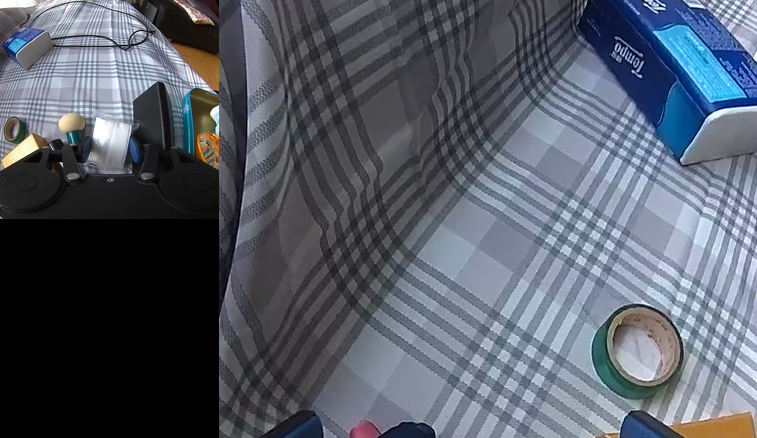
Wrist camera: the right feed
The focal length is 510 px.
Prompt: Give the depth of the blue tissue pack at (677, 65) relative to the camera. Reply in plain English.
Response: The blue tissue pack at (677, 65) is at a depth of 329 mm.

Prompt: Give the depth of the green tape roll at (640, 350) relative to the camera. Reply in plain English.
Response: The green tape roll at (640, 350) is at a depth of 271 mm.

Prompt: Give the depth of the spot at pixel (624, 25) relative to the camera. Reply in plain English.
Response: The spot at pixel (624, 25) is at a depth of 367 mm.

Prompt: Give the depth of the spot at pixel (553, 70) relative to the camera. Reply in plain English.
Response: The spot at pixel (553, 70) is at a depth of 382 mm.

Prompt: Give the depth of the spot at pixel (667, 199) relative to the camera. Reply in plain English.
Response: The spot at pixel (667, 199) is at a depth of 335 mm.

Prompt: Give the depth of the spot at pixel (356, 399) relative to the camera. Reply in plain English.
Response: The spot at pixel (356, 399) is at a depth of 230 mm.

